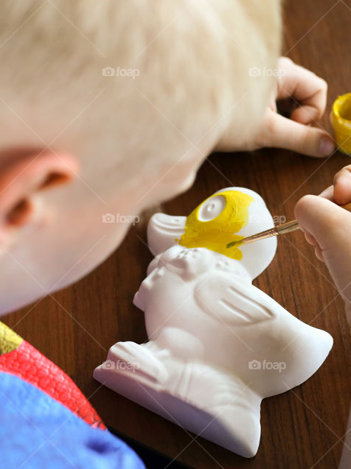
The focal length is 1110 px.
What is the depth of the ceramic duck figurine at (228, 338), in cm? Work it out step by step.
Opposite edges: (255, 192), (147, 409)
Real span: about 12.3 cm
Span in pixels = sqrt((255 - 147)^2 + (409 - 192)^2) = 242 px
Distance = focal length * real span / span in pixels = 1110 * 12.3 / 242 = 56.4 cm
